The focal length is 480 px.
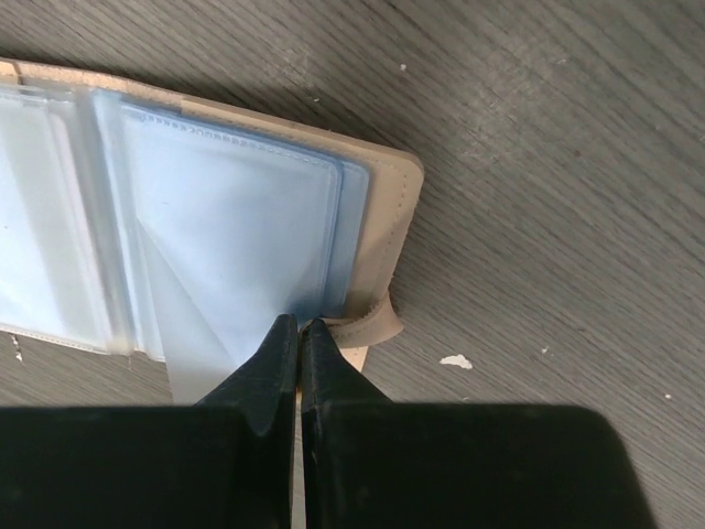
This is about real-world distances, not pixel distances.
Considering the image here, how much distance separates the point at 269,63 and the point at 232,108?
14 millimetres

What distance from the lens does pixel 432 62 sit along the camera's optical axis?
10.6cm

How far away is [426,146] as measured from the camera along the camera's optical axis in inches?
4.63

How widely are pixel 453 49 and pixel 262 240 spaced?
6.6 centimetres

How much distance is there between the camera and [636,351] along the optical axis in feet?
0.497

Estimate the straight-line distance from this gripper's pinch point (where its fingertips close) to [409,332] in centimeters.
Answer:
3.6

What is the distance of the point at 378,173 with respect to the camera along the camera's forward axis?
116 millimetres

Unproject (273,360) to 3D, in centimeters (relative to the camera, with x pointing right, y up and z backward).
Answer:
(-1.7, -2.1, -10.2)

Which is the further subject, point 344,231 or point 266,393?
point 344,231

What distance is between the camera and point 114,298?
154mm

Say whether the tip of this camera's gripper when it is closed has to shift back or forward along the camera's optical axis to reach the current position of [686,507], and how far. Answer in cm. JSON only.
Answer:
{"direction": "forward", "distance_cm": 5.2}

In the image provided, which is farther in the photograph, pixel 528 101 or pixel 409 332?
pixel 409 332

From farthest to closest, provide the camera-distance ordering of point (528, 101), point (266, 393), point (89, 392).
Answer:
point (89, 392) > point (528, 101) > point (266, 393)

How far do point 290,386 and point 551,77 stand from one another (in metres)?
0.085

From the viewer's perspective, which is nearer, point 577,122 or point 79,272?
point 577,122

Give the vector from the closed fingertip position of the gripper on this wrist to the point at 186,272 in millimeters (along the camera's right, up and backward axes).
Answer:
(-34, 17, 7)

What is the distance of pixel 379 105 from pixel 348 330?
0.062 meters

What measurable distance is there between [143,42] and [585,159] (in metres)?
0.107

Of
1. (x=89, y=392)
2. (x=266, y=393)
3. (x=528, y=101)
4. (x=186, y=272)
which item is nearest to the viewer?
(x=266, y=393)

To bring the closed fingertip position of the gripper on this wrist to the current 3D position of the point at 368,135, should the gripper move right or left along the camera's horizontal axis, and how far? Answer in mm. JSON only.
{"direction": "right", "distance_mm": 21}

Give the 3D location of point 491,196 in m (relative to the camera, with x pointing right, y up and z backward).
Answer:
(0.035, 0.017, -0.124)

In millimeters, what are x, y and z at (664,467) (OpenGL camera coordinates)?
(116, -76, -186)

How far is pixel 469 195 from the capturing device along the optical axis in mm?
125

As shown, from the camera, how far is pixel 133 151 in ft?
0.390

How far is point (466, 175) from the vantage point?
0.122m

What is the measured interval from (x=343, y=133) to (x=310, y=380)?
60 millimetres

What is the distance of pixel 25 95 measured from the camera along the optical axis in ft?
0.367
